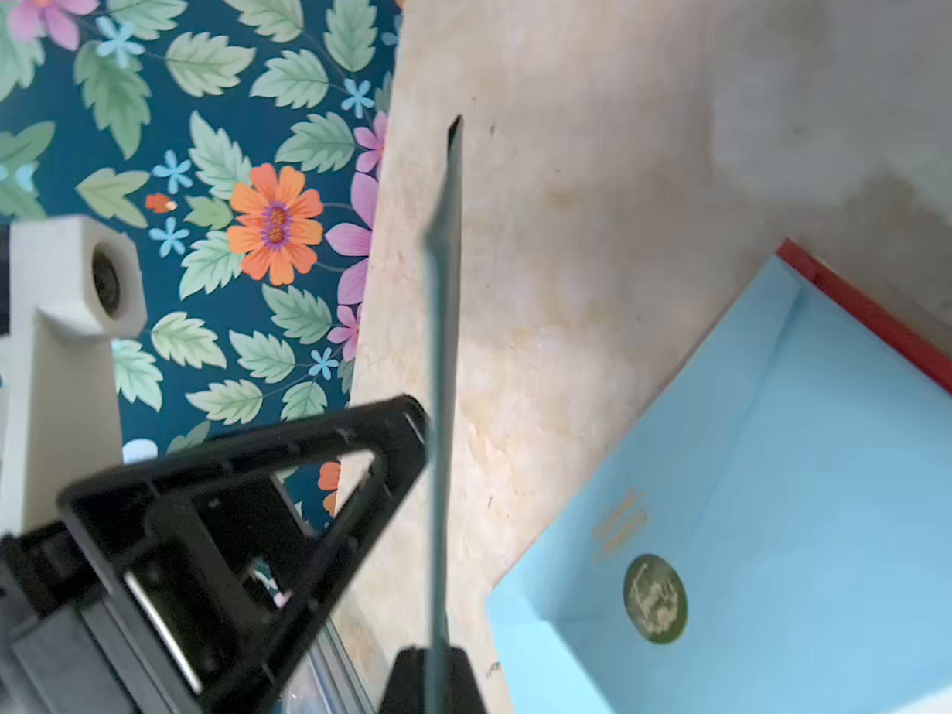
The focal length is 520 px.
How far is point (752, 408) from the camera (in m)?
0.180
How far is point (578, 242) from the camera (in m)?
0.252
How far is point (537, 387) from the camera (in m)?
0.272
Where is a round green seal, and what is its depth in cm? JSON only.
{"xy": [653, 583], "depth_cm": 21.0}
